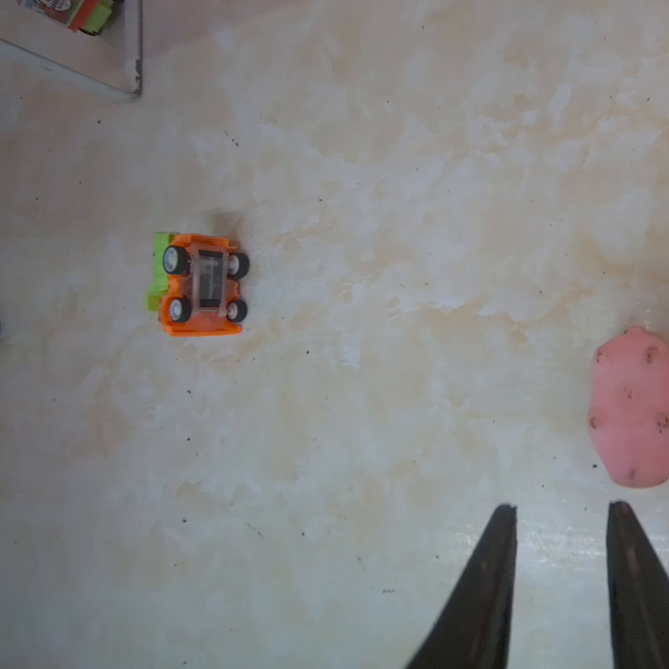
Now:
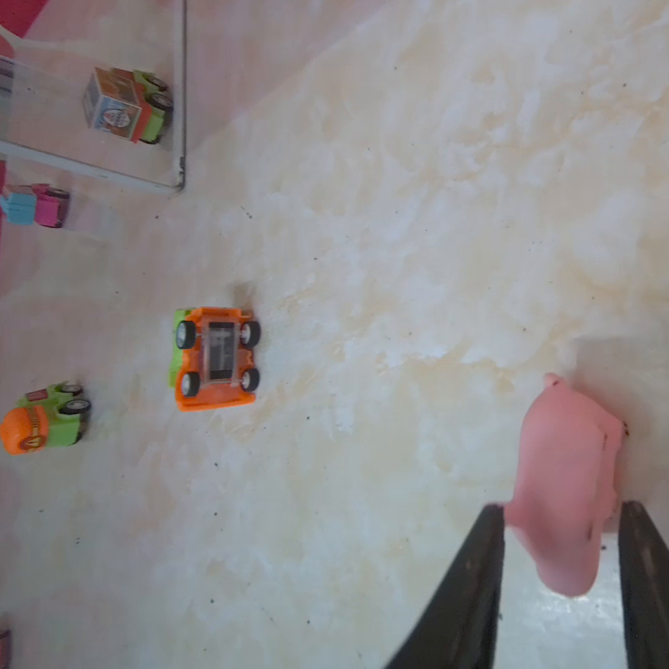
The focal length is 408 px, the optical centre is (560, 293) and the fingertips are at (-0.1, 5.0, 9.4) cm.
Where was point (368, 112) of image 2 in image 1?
[389, 64]
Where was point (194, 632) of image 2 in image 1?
[161, 549]
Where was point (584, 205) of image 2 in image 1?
[603, 195]
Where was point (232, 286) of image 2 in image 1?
[212, 213]
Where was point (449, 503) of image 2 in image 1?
[458, 432]
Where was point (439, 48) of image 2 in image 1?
[472, 20]
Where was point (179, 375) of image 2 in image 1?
[166, 300]
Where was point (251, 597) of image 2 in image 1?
[234, 515]
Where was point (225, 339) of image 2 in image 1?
[214, 268]
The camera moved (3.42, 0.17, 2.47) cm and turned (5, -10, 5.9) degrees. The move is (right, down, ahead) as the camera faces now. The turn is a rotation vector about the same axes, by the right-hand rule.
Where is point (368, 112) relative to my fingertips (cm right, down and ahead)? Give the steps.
In image 1: (389, 64)
Lens distortion: small
With the camera's turn undone = (389, 64) rotated by (-5, 10, -5.9) degrees = (454, 133)
Parallax in x = 454 − 368 = 86 px
Pixels from centre = 454 − 560 = -106 px
Depth = (focal length × move right − pixels from centre × move ahead) / parallax = (408 × 3.42 − (-106) × 2.47) / 86 = (1395.36 − (-261.82)) / 86 = 1657.18 / 86 = 19.3 cm
Right of the camera ≈ -9.1 cm
Down from the camera ≈ -8.0 cm
Offset = (right, down, depth) − fingertips = (-9.1, -8.0, 19.3) − (-0.1, 5.0, 9.4) = (-9.0, -13.0, 9.9) cm
Would closing now pinch that exact spot? no
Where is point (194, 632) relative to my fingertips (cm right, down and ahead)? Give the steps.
In image 1: (161, 549)
Lens distortion: small
With the camera's turn undone = (161, 549) rotated by (-5, 10, -5.9) degrees = (289, 596)
Parallax in x = 289 − 194 = 95 px
Pixels from centre = 289 − 560 = -271 px
Depth = (focal length × move right − pixels from centre × move ahead) / parallax = (408 × 3.42 − (-271) × 2.47) / 95 = (1395.36 − (-669.37)) / 95 = 2064.73 / 95 = 21.7 cm
Right of the camera ≈ -19.5 cm
Down from the camera ≈ 16.9 cm
Offset = (right, down, depth) − fingertips = (-19.5, 16.9, 21.7) − (-0.1, 5.0, 9.4) = (-19.4, 11.9, 12.3) cm
Would closing now pinch that exact spot? no
